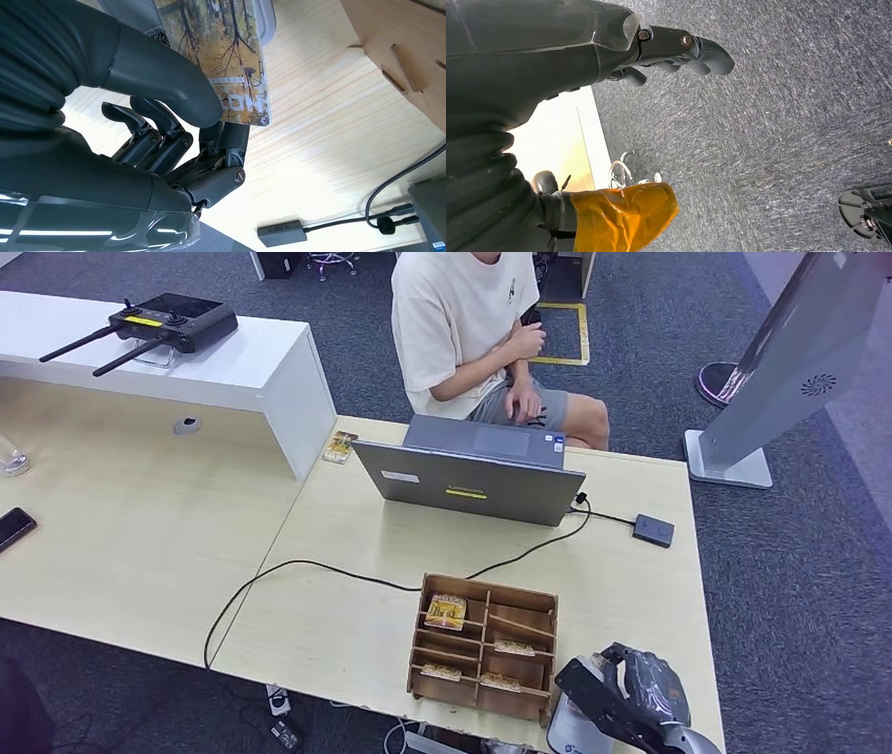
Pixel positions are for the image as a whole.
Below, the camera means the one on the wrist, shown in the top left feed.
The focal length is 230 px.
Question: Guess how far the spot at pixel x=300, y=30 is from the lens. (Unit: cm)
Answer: 16.4 centimeters.

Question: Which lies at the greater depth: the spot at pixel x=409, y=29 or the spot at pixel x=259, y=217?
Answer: The spot at pixel x=259, y=217.

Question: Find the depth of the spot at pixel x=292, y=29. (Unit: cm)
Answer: 16.4 centimeters.

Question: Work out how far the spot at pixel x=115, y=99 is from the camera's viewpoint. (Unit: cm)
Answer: 21.5 centimeters.

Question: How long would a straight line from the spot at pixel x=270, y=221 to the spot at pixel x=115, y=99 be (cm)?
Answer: 29.4 centimeters.

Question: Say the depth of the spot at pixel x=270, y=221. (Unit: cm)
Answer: 36.3 centimeters.

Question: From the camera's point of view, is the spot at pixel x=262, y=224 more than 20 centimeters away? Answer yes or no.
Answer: Yes.

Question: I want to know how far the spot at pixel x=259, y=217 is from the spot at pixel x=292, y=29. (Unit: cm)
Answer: 28.3 centimeters.

